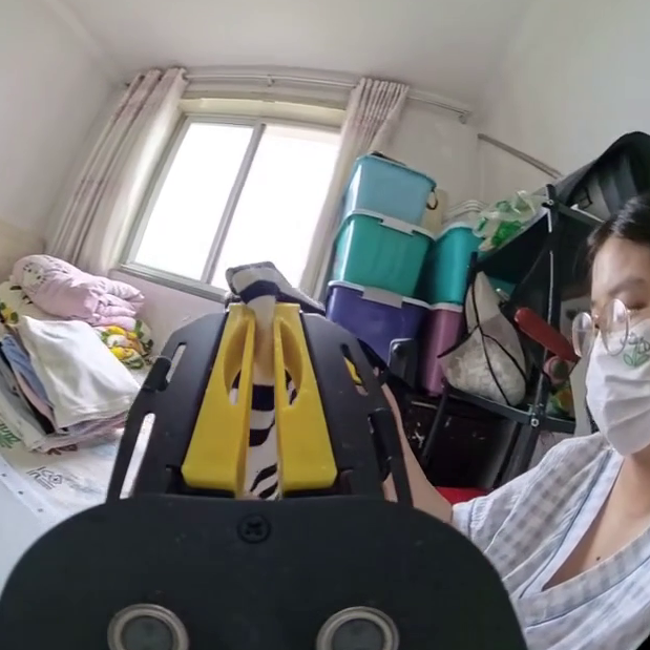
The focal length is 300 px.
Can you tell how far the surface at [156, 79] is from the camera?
223.6 centimetres.

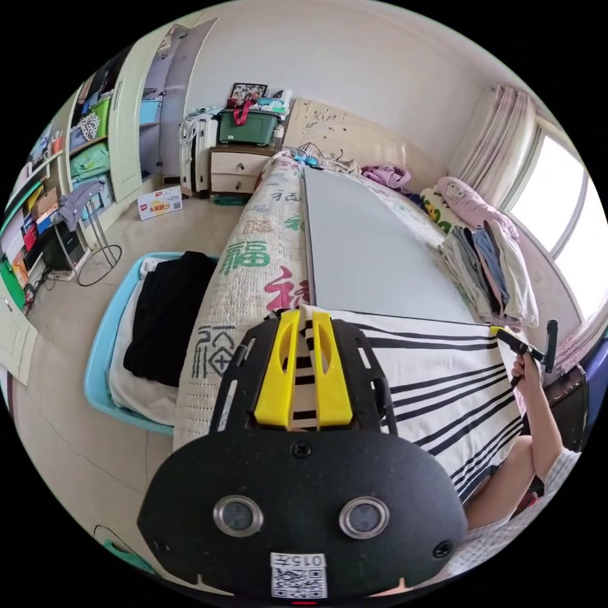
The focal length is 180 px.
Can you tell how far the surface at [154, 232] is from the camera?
119.6 centimetres.

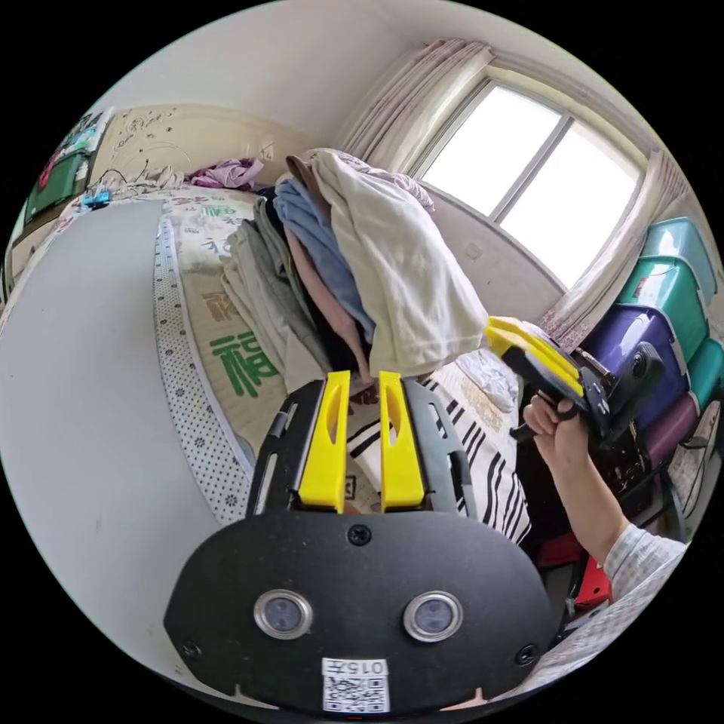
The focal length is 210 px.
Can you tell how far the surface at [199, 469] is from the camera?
18.8 centimetres.

